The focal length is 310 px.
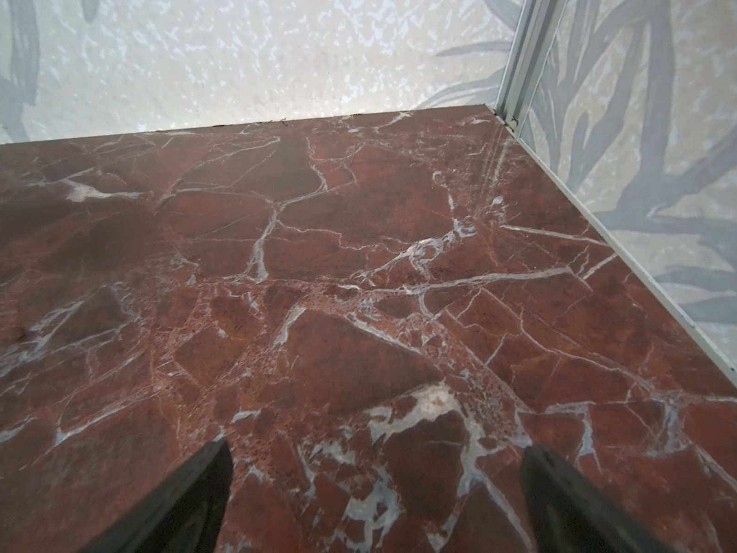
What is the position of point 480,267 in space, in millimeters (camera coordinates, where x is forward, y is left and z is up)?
(228, -83, 6)

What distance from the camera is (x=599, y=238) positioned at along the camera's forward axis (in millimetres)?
246

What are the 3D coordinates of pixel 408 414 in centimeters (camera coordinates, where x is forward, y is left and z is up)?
(16.6, -2.2, -6.9)

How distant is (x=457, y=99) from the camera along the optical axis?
1.363 feet

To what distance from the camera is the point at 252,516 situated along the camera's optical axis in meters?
0.138

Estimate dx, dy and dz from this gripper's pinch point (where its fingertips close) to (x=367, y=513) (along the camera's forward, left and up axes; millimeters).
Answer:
(46, 8, -48)

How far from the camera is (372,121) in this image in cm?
36.5

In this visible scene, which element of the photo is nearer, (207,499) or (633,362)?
(207,499)

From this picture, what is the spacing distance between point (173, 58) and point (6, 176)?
19.0 cm

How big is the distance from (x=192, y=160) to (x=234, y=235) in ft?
0.409

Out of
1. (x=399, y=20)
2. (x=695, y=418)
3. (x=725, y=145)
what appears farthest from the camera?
(x=399, y=20)

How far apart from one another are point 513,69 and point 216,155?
367 mm

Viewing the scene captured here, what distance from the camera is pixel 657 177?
0.265 meters

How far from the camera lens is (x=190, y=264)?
0.758 ft

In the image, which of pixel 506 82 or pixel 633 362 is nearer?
pixel 633 362

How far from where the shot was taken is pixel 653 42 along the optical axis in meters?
0.256

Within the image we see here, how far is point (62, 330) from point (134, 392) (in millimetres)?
73

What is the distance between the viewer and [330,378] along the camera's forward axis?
0.582ft

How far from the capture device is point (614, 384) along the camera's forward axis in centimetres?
17.5

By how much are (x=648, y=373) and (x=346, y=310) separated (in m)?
0.185

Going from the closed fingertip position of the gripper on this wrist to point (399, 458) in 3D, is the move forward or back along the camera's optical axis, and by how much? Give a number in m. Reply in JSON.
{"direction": "forward", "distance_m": 0.059}

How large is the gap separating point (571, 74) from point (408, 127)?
0.185 m

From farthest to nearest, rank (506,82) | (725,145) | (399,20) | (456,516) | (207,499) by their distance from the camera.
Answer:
(506,82) > (399,20) > (725,145) > (456,516) > (207,499)

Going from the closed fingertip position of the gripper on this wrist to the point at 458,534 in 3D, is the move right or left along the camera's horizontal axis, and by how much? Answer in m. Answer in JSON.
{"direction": "right", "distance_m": 0.032}

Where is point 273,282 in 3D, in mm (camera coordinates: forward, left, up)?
(221, 67, -4)

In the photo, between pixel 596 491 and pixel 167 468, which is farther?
pixel 167 468

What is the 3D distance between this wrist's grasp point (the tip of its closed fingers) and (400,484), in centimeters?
6.6
